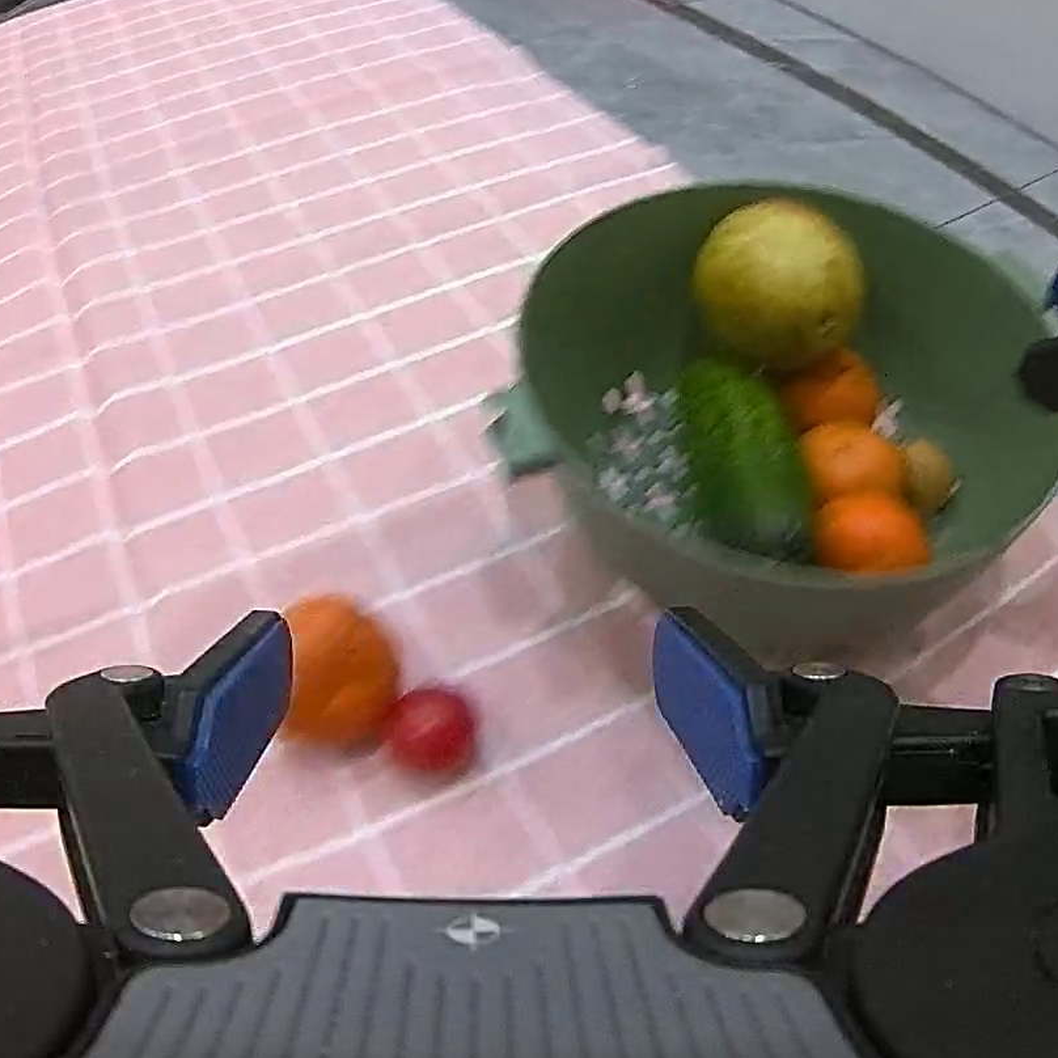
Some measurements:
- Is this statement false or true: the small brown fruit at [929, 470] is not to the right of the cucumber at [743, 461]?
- false
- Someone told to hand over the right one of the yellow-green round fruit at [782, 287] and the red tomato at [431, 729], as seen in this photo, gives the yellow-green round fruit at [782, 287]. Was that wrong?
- no
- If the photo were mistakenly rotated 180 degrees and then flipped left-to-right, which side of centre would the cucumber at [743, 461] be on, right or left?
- right
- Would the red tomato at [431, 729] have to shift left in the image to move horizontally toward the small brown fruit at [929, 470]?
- no
